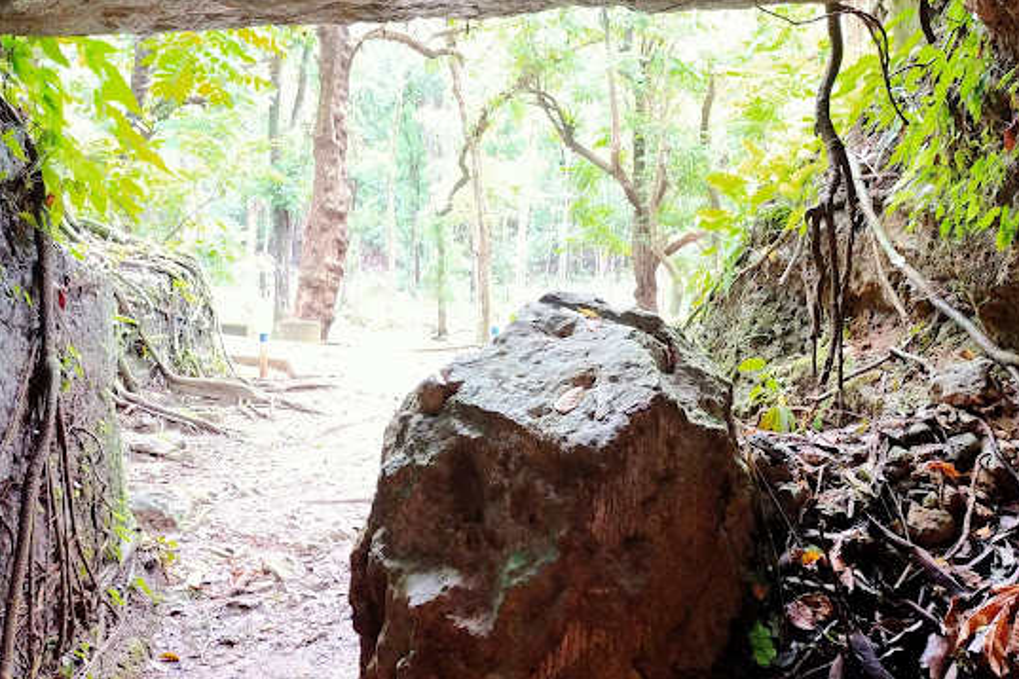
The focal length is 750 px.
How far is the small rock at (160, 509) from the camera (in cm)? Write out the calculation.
Edge pixels: (129, 508), (191, 510)
Actual size ~ 39.0 cm
Size in pixels = sqrt((191 - 129)**2 + (510 - 508)**2) = 62 px
Depth = focal length * actual size / size in pixels = 750 * 39.0 / 62 = 471.8 cm
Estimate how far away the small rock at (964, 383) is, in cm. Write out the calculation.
Edge pixels: (928, 392), (999, 392)
Actual size ~ 27.5 cm
Size in pixels = 999 - 928 = 71 px
Depth = focal length * actual size / size in pixels = 750 * 27.5 / 71 = 290.5 cm
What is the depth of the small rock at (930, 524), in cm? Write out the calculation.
Edge pixels: (907, 526), (956, 526)
Actual size ~ 16.4 cm
Size in pixels = 956 - 907 = 49 px
Depth = focal length * actual size / size in pixels = 750 * 16.4 / 49 = 251.0 cm
